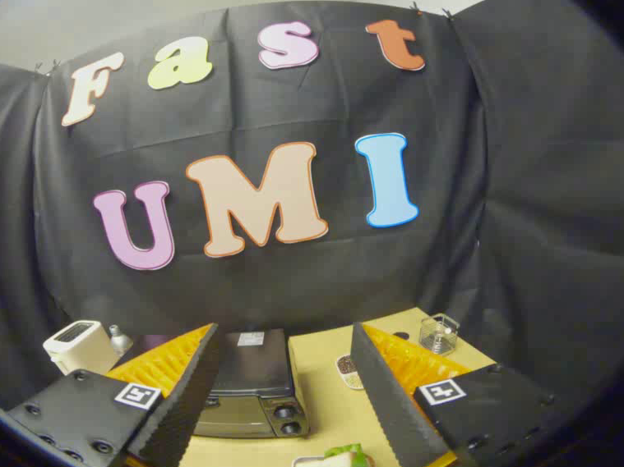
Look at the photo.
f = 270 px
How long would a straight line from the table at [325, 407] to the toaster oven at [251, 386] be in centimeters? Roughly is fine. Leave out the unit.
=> 24
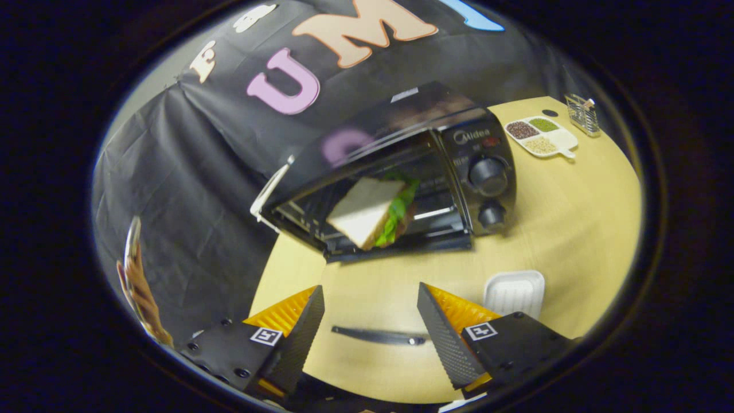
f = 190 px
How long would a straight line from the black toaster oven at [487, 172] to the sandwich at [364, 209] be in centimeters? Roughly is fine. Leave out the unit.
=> 17
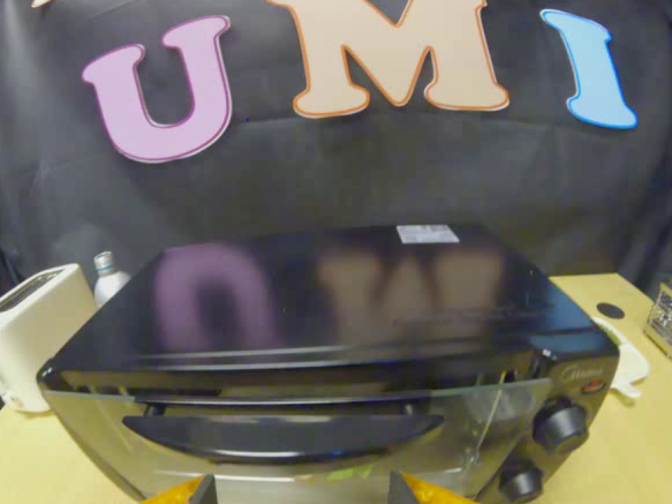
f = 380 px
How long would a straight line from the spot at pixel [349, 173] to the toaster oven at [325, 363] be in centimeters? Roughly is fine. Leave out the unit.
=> 50
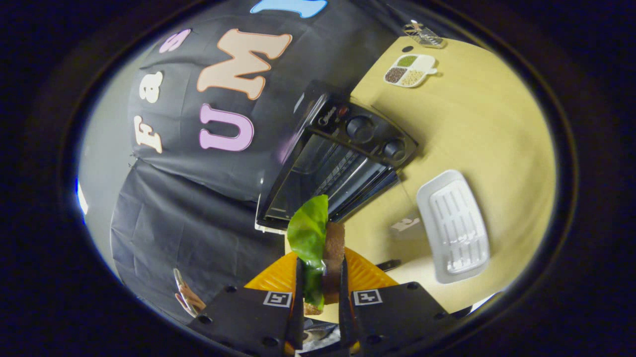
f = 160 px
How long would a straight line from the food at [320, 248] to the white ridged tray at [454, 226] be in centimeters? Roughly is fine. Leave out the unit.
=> 19
